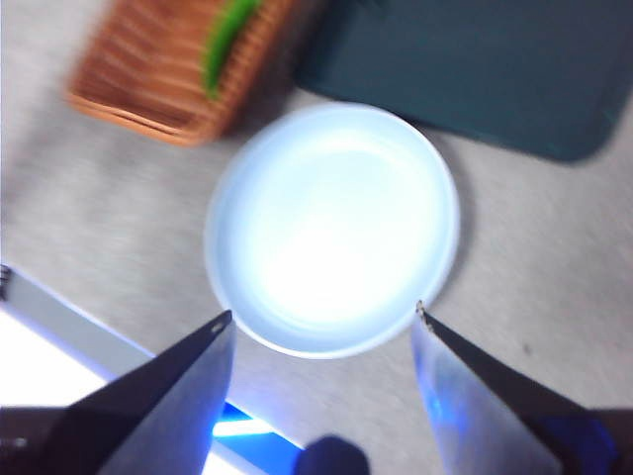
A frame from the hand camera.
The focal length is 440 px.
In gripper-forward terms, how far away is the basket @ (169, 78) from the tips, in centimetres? 37.5 cm
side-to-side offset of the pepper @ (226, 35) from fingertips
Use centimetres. 8.8 cm left
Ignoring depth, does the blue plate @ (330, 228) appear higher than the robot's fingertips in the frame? yes
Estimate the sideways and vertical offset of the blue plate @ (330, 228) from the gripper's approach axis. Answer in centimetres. 0.6 cm right / 5.3 cm down
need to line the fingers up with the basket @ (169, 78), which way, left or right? left
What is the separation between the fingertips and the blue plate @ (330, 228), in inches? 9.1 in
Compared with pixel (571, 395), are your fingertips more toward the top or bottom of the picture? top
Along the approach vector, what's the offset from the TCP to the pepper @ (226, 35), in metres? 0.327 m
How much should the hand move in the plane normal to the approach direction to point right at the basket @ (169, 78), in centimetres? 15.9 cm left / 5.7 cm up
